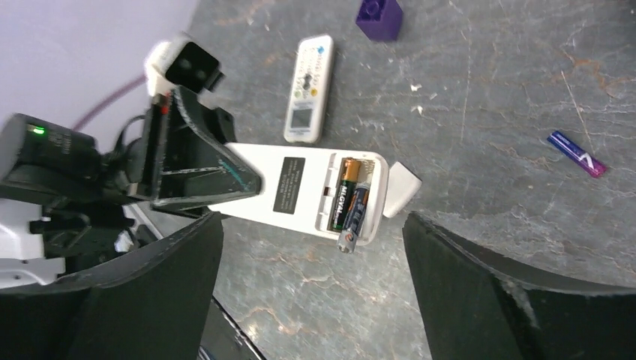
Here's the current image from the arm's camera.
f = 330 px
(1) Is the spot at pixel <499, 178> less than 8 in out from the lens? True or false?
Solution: false
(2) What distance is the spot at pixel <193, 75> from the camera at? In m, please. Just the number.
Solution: 0.29
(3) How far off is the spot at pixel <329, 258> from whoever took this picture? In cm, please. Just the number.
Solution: 36
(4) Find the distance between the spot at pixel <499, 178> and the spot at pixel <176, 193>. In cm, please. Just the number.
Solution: 26
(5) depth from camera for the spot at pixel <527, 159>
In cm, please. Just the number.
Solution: 27
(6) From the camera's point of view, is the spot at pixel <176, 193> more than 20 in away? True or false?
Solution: false
